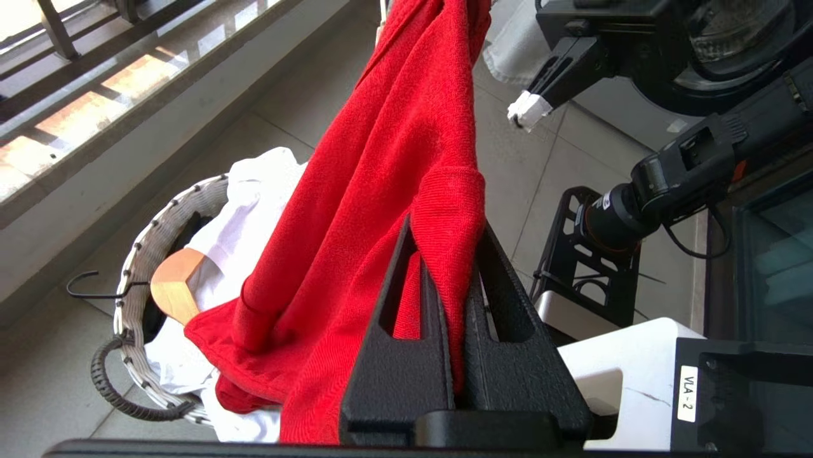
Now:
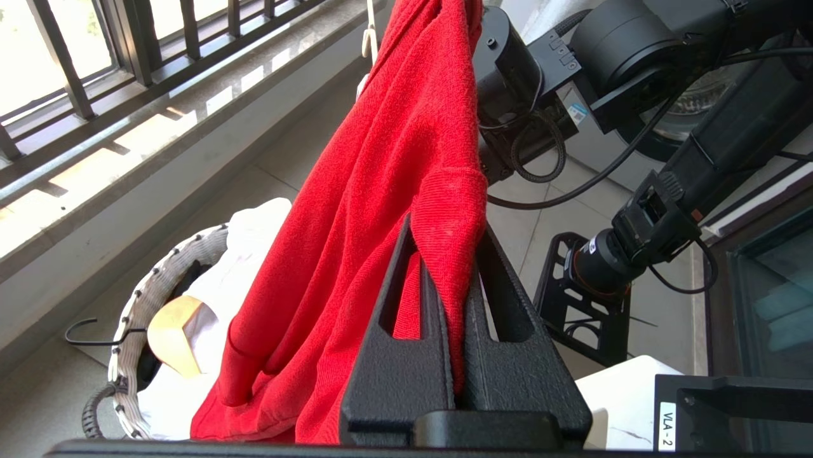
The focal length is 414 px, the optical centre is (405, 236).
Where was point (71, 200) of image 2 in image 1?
[61, 148]
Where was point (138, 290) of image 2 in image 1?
[138, 243]
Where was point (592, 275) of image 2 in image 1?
[603, 231]
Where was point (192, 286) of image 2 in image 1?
[194, 238]
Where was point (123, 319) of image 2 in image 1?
[125, 272]
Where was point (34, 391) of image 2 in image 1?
[42, 340]
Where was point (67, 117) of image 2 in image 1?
[48, 56]
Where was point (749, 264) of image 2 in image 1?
[753, 220]
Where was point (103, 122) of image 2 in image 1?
[88, 62]
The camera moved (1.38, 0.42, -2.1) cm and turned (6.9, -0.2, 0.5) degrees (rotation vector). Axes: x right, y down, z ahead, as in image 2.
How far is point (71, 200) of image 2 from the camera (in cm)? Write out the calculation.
In image 1: (61, 148)
Lens distortion: small
With the camera's turn undone = (61, 148) rotated by (-6.9, 0.2, -0.5) degrees = (69, 202)
Shift in x = 69 - 71 = -2 px, too small to triangulate
Depth ≈ 70.0 cm
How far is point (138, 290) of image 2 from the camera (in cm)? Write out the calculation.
In image 1: (138, 243)
Lens distortion: small
With the camera's turn undone = (138, 243) rotated by (-6.9, 0.2, -0.5) degrees = (138, 295)
Shift in y = 295 - 290 = 5 px, too small to triangulate
Depth ≈ 58.9 cm
